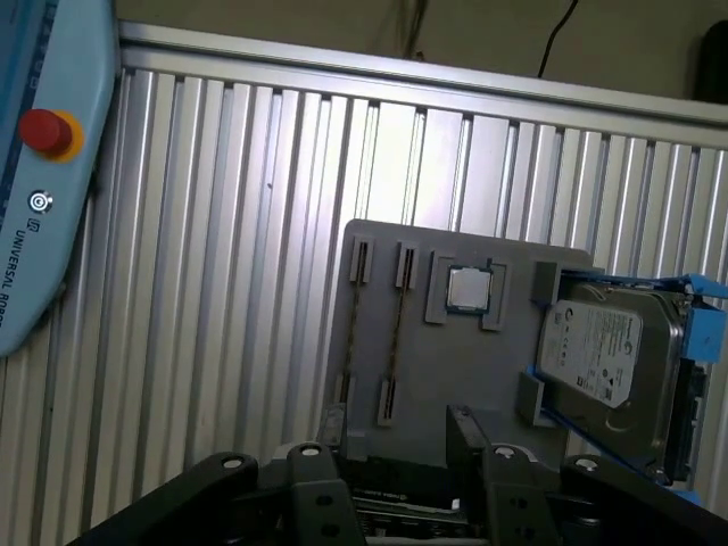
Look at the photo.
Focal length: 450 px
Assuming the axes x right, y down, z forward, what is the location of the ram in centimetres relative to the camera? (2.5, 4.1, 36.9)
Find the processor chip in the camera frame (x right, y down, z forward) and report its coordinates in centimetres. (8.2, 1.0, 35.9)
xyz of the grey fixture relative to the camera, in centimetres, axes x right, y down, z forward. (7.5, 7.6, 37.3)
